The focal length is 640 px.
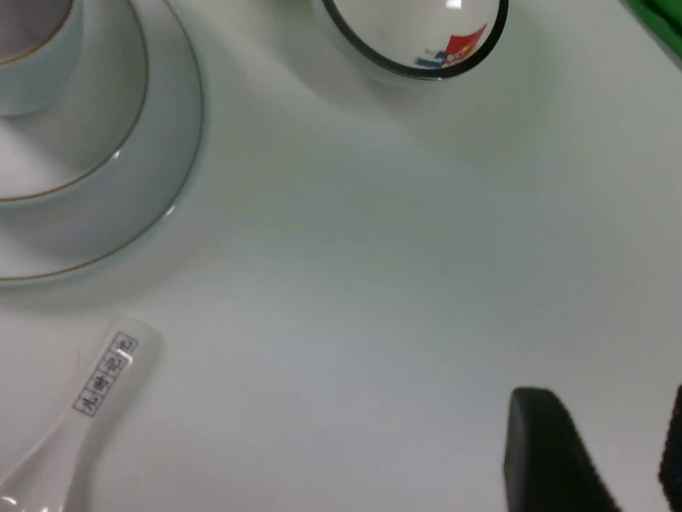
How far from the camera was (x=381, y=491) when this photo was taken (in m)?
0.358

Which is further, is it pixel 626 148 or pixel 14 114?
pixel 626 148

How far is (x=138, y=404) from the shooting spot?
32.7 centimetres

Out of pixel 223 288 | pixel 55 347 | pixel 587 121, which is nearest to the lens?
pixel 55 347

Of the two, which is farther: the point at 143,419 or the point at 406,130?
the point at 406,130

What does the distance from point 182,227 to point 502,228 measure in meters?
0.194

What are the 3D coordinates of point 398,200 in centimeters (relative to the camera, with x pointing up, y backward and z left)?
(3.3, -38.4, -3.4)

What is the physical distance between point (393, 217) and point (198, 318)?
126 millimetres

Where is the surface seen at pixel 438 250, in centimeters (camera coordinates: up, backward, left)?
(0.3, -38.8, -5.9)

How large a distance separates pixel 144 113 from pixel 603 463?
0.344m

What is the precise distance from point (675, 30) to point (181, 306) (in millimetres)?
402

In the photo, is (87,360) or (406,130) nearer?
(87,360)

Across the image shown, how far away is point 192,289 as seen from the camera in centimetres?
34.1

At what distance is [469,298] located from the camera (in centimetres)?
39.0

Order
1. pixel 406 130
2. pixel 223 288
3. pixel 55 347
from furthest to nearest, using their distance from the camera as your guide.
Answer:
pixel 406 130
pixel 223 288
pixel 55 347

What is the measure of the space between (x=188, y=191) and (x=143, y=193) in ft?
0.086

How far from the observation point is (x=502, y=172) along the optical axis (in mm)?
409

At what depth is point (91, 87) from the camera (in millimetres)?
333

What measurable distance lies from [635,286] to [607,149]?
0.096 meters

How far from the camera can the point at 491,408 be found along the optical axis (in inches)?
15.14

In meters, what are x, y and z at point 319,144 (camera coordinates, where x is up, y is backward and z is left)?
(0.064, -0.373, 0.012)

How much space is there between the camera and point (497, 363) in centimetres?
39.0

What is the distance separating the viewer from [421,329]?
0.378 m
